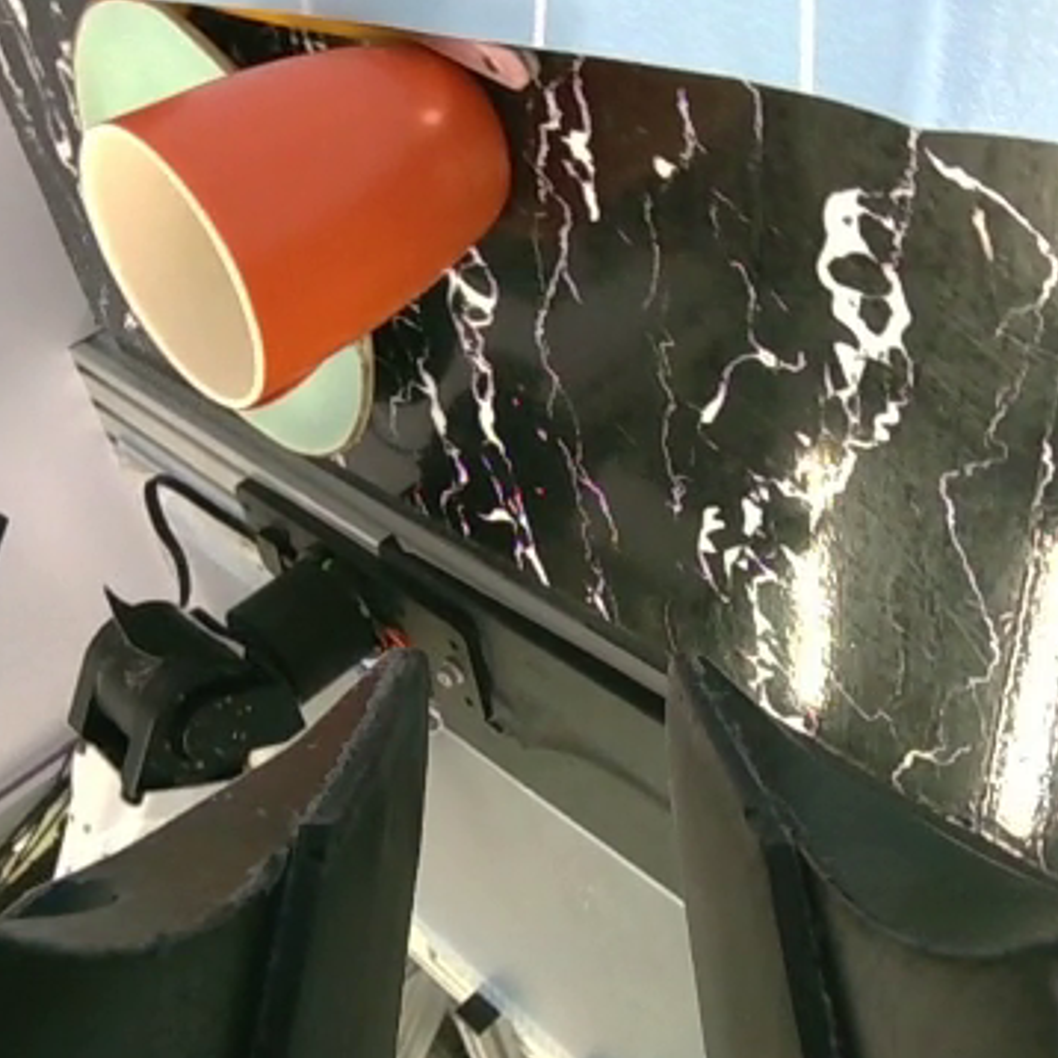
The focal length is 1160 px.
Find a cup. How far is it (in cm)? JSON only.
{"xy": [282, 202], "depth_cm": 28.9}
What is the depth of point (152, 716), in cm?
51.2
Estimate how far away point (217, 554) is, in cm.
77.3
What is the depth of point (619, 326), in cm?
35.5
